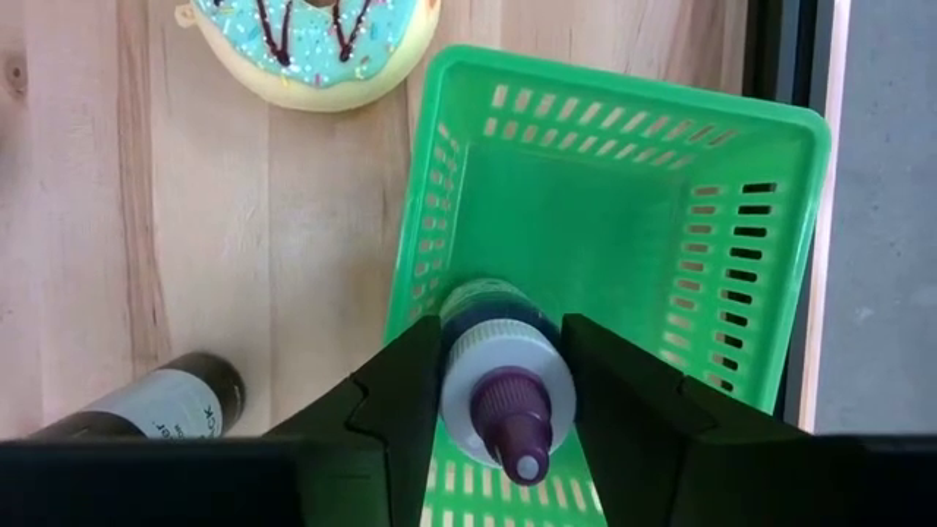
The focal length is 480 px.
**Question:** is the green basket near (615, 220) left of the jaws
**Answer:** No

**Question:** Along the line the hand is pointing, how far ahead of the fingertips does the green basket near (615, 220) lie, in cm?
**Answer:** ~8.4 centimetres

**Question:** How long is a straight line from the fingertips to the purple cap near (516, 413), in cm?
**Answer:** ~3.0 centimetres

